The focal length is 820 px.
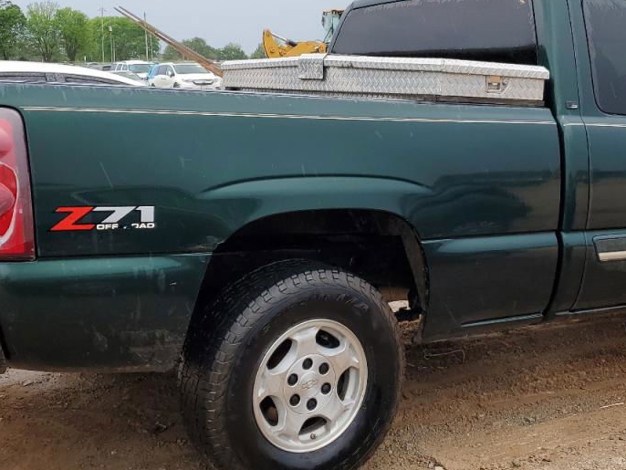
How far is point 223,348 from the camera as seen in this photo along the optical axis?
9.19 ft

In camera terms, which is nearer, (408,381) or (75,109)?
(75,109)

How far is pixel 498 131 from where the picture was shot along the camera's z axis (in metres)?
3.23

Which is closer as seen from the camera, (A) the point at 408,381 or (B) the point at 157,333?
(B) the point at 157,333

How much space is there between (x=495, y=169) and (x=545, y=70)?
54 cm

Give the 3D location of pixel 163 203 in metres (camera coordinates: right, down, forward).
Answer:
(-0.48, -0.10, 2.68)

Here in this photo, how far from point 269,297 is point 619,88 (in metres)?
1.93

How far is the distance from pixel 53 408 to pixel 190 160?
1.79m

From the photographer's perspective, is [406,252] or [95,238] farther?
[406,252]

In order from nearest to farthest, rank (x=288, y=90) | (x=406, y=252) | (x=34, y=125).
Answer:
(x=34, y=125) < (x=406, y=252) < (x=288, y=90)

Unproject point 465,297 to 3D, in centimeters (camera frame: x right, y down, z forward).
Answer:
(62, 25, 329)

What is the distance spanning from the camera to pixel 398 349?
10.4 feet

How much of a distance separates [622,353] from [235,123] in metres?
3.05

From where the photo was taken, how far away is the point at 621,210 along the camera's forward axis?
140 inches

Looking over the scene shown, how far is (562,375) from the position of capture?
4370 mm

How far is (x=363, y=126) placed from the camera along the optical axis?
299 centimetres

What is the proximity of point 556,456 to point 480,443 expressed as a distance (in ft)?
1.06

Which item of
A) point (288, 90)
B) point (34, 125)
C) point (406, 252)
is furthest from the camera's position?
point (288, 90)

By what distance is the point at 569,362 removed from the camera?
180 inches

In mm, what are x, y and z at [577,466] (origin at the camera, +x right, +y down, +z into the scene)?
(1073, 940, 3312)

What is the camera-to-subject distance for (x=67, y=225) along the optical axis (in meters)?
2.57

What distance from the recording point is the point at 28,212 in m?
2.52

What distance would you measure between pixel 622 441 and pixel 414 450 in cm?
92
